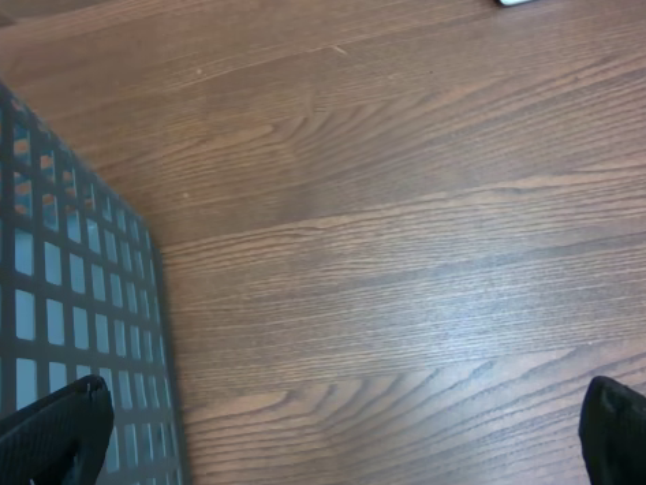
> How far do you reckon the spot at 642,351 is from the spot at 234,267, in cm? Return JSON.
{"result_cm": 37.5}
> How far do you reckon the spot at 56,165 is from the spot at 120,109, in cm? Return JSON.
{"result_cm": 27.5}
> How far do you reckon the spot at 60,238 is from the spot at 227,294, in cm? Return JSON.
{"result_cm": 18.5}
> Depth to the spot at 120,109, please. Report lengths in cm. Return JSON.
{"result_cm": 54.4}
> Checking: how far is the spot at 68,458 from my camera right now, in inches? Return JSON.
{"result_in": 2.7}
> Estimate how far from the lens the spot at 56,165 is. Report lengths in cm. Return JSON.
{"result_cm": 30.1}
